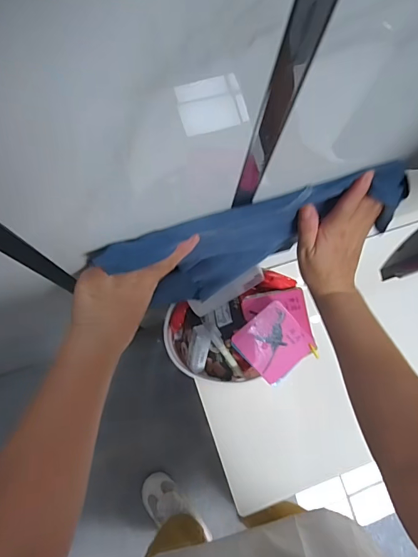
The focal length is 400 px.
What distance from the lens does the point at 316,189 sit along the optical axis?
0.370m

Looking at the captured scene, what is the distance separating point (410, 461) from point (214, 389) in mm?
432

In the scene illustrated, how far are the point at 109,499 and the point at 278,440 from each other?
0.636 metres

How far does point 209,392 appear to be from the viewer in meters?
0.711

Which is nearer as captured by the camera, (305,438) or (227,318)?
(227,318)

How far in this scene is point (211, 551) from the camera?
2.100ft

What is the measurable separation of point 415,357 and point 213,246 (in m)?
1.951

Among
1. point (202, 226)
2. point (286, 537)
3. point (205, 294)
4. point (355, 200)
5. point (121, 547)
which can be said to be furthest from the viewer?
point (121, 547)

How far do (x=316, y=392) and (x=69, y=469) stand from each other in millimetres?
490

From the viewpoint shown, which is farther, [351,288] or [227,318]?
[227,318]

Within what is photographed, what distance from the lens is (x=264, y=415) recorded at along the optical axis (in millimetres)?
707

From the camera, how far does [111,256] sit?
14.02 inches

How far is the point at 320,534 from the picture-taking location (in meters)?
0.634

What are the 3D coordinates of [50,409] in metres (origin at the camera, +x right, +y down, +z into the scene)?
(-0.126, 0.105, 0.324)

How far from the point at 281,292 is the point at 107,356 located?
0.306 metres

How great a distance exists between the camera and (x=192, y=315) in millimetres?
604

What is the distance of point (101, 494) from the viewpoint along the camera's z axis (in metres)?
1.079

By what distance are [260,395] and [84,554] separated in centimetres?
71.0

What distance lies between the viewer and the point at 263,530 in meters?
0.670

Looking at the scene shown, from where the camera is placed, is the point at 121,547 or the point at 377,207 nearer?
the point at 377,207

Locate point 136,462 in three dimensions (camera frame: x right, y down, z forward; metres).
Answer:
(-0.205, 0.524, 1.130)

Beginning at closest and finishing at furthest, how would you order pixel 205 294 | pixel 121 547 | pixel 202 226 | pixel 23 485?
pixel 23 485 → pixel 202 226 → pixel 205 294 → pixel 121 547

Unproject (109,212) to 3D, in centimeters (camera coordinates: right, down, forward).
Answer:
(-7.6, -5.0, 31.9)
